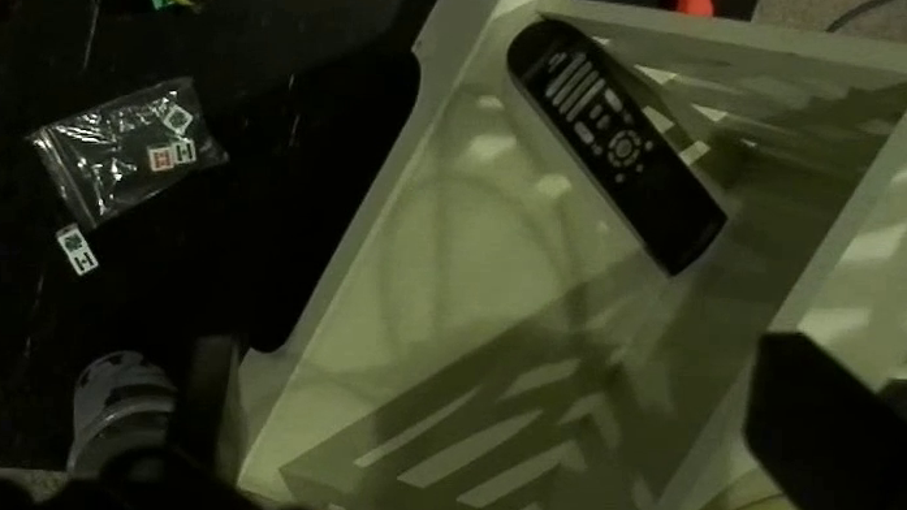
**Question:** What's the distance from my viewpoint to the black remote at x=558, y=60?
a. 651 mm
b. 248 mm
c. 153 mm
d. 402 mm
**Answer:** a. 651 mm

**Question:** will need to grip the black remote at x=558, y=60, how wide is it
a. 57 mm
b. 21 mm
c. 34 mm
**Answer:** a. 57 mm

